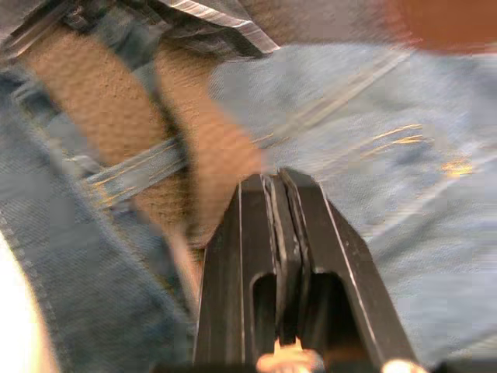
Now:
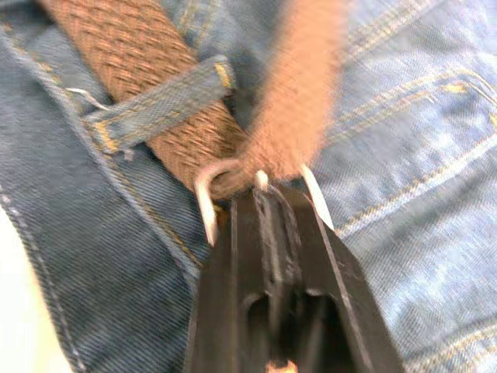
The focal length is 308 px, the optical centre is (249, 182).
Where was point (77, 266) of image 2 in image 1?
[78, 311]
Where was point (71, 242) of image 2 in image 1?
[74, 290]
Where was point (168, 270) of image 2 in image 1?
[158, 312]
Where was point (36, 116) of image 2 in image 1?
[48, 182]
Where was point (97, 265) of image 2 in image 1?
[96, 309]
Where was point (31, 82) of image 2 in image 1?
[45, 154]
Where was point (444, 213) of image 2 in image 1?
[405, 250]
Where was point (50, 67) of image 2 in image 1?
[62, 141]
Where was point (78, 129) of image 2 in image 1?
[83, 191]
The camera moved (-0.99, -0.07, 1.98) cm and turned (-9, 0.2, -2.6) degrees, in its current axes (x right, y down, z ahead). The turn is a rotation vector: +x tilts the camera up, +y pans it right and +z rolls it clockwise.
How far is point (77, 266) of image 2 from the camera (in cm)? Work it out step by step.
Same point in image 1: (78, 311)
Lens distortion: small
Corrected for the turn = (78, 311) rotated by (9, -0.2, 2.6) degrees = (81, 250)
Disparity in y = 250 - 266 = -16 px
Pixels from centre = 250 - 182 = 68 px
Depth = (focal length · move down - pixels from centre · move ahead) / disparity = (308 · (-0.07) - 68 · 1.98) / (-16) = (-21.56 - 134.64) / (-16) = -156.2 / (-16) = 9.8 cm
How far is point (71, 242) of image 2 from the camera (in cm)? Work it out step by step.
Same point in image 1: (74, 290)
Lens distortion: small
Corrected for the turn = (74, 290) rotated by (9, -0.2, 2.6) degrees = (76, 231)
Disparity in y = 231 - 242 = -11 px
Pixels from centre = 231 - 182 = 49 px
Depth = (focal length · move down - pixels from centre · move ahead) / disparity = (308 · (-0.07) - 49 · 1.98) / (-11) = (-21.56 - 97.02) / (-11) = -118.58 / (-11) = 10.8 cm
